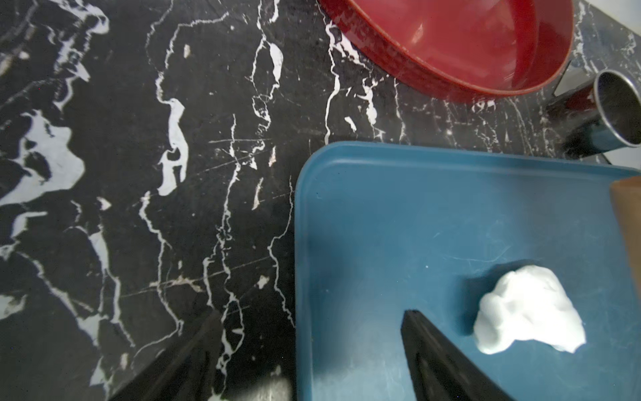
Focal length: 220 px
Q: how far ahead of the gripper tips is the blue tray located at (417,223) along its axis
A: 6.7 cm more.
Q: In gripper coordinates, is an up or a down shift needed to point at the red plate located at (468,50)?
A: It's up in the gripper's frame.
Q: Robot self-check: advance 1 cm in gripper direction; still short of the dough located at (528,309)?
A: Yes
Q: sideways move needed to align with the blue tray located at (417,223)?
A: I'd say 7.1 cm right.
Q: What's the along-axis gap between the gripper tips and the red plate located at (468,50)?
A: The red plate located at (468,50): 17.7 cm.
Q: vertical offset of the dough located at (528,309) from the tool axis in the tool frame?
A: Move 3.6 cm down.
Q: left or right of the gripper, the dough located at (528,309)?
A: The dough located at (528,309)? right.
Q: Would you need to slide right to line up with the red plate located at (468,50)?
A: Yes
